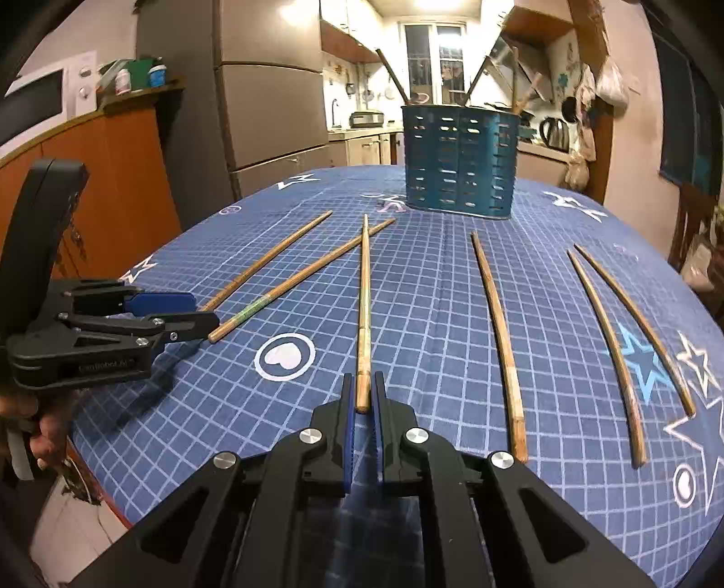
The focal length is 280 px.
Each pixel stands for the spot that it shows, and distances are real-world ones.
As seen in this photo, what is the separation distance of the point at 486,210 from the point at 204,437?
1.185 feet

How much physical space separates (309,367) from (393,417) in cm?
7.0

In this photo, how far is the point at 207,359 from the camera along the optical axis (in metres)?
0.153

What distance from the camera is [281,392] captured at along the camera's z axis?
0.432 ft

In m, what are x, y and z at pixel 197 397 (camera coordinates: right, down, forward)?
(-0.092, 0.056, 0.129)

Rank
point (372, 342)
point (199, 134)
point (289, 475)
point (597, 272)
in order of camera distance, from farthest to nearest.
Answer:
point (199, 134) → point (597, 272) → point (372, 342) → point (289, 475)

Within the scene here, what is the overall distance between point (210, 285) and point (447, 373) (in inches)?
8.35

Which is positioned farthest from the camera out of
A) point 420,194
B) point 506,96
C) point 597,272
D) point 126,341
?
point 506,96

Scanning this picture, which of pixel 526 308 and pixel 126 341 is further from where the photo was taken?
pixel 526 308

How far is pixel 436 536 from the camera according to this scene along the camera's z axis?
0.130 feet

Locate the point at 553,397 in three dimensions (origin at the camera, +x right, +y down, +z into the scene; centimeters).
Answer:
(9.9, 5.2, 11.2)

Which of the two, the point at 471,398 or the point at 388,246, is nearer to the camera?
the point at 471,398

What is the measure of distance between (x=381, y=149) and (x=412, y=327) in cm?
232.0

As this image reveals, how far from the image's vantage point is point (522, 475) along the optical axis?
0.179ft

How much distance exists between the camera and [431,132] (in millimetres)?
290

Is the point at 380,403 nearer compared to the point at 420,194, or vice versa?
the point at 380,403

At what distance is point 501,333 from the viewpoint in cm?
14.8

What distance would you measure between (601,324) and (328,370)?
0.196 m

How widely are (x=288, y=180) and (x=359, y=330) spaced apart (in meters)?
0.570

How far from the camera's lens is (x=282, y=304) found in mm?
195

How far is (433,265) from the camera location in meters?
0.227

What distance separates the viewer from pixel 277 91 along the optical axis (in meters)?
0.735

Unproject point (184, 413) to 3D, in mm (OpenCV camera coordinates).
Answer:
(-96, 63, 118)
